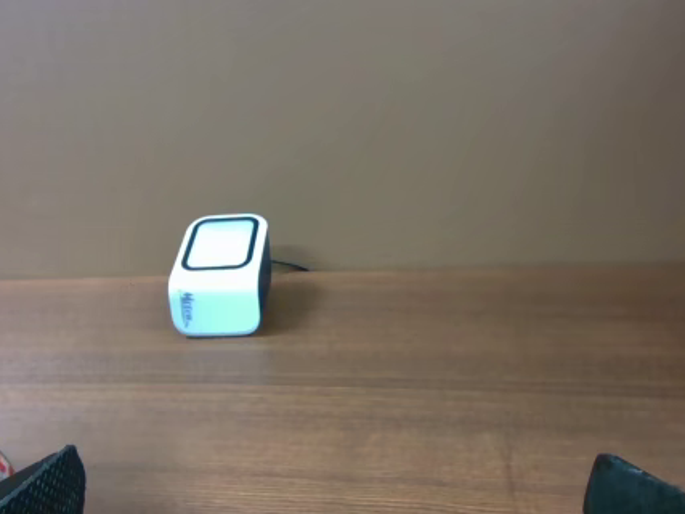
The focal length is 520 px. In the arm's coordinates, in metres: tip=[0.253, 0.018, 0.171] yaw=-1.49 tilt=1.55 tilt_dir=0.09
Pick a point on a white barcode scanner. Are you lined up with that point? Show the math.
White barcode scanner: pixel (220, 275)
Where the gripper would land, going straight down: below the picture
Offset right in the picture ≈ -0.122 m
Offset up in the picture ≈ 0.383 m
Picture right, in the arm's axes = (cos(yaw), sin(yaw)) = (cos(-1.49), sin(-1.49)) = (0.081, -0.997)
Picture up, in the arm's axes = (-sin(yaw), cos(yaw)) = (0.997, 0.081)
Move = offset right × picture right + offset up × picture up = -0.122 × (0.081, -0.997) + 0.383 × (0.997, 0.081) = (0.372, 0.153) m
Goal = tip + move = (0.253, 0.018) + (0.372, 0.153) = (0.625, 0.171) m
Distance to move = √(0.372² + 0.153²) = 0.402 m
Lined up (within 0.02 m)? 0.402 ≥ 0.02, so no
